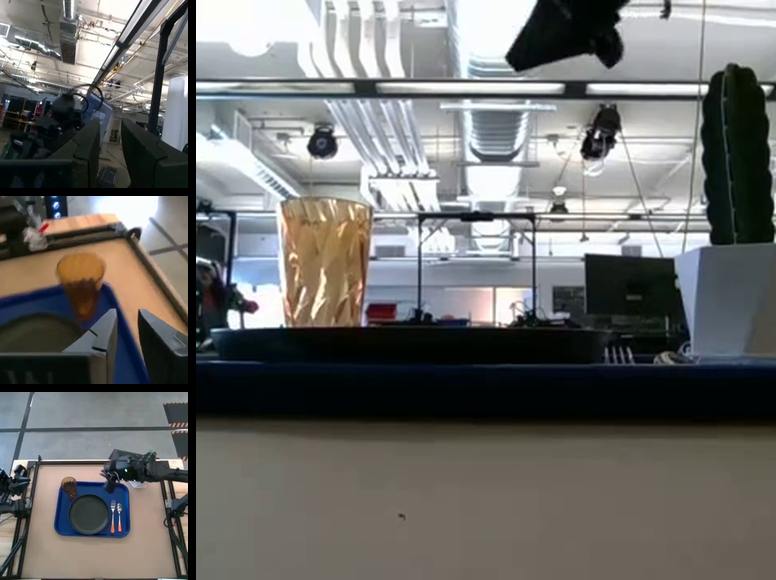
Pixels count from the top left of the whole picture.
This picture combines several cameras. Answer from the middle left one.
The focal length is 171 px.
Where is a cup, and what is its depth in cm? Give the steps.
Location: (81, 285)
Edges: (62, 286), (100, 286)
Size in the image = 100 − 62 = 38 px
Physical size ≈ 7.9 cm
Distance = focal length × physical size / size in the image = 171 × 7.9 / 38 = 35.6 cm
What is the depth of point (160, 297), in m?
0.528
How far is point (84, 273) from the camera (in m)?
0.376
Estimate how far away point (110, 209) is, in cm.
278.0
